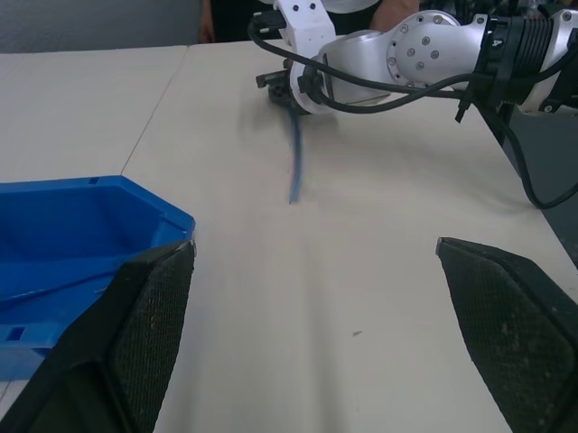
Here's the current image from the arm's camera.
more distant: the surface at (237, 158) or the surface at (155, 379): The surface at (237, 158)
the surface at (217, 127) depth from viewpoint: 42.2 cm
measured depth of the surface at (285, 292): 26.4 cm
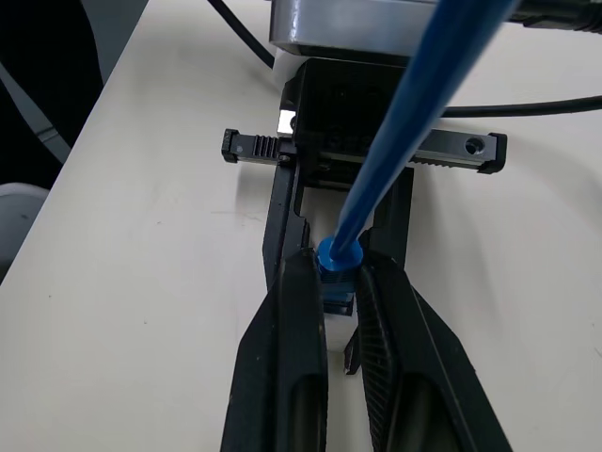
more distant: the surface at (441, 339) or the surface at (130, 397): The surface at (130, 397)
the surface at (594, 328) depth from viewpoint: 14.9 cm
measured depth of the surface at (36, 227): 16.5 cm
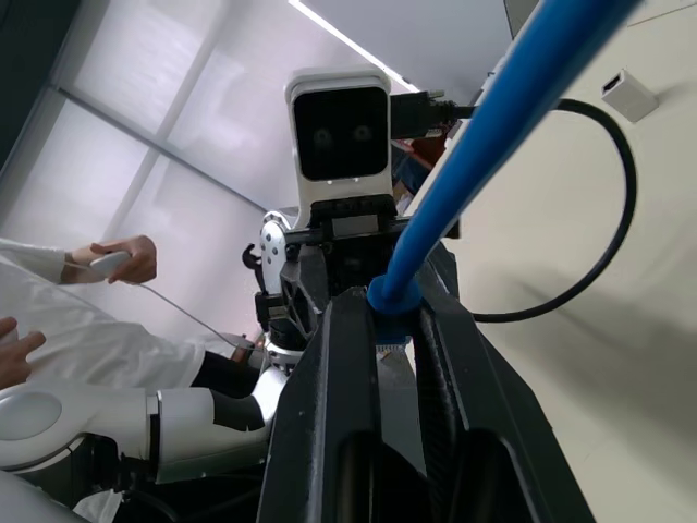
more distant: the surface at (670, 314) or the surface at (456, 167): The surface at (670, 314)
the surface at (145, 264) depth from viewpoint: 89.7 cm
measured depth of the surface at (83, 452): 29.3 cm
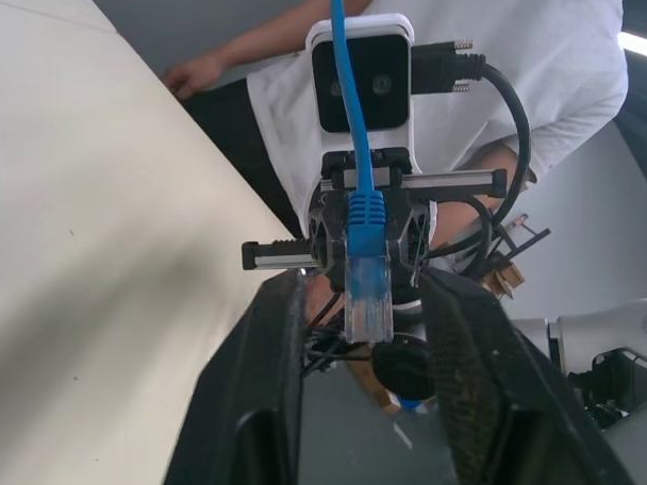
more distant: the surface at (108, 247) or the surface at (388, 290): The surface at (108, 247)
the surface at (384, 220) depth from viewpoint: 12.3 cm
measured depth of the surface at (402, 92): 19.7 cm
